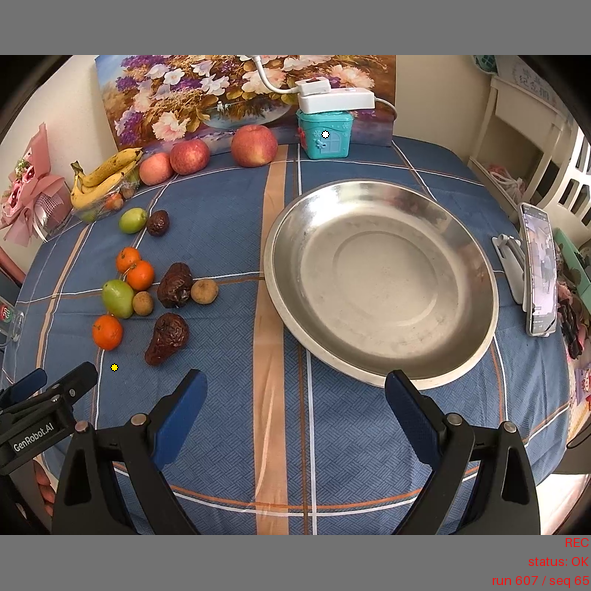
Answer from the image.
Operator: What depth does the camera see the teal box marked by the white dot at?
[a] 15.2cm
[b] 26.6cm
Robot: [b] 26.6cm
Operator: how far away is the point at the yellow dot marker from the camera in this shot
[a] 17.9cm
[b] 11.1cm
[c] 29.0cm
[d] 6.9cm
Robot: [a] 17.9cm
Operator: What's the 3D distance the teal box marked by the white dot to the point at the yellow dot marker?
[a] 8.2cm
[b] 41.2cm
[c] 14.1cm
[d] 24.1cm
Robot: [b] 41.2cm
